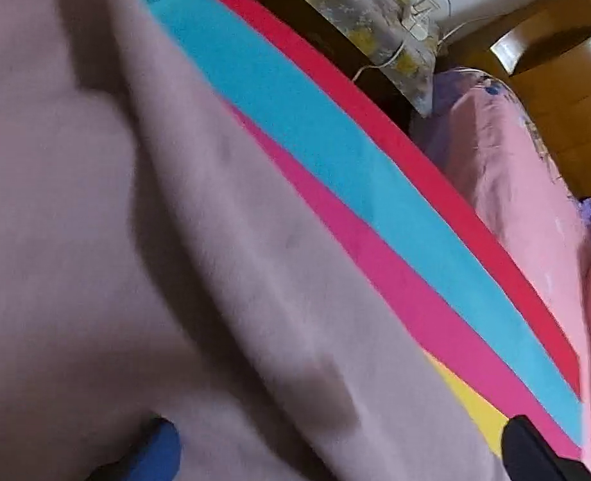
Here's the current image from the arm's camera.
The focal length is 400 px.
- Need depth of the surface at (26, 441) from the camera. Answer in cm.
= 7.7
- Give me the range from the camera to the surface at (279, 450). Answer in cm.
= 12.0
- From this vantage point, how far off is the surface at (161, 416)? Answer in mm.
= 103
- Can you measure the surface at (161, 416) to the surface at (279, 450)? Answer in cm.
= 4.3
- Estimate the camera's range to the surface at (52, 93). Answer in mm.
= 118
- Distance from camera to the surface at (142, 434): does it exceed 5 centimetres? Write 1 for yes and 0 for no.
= 1
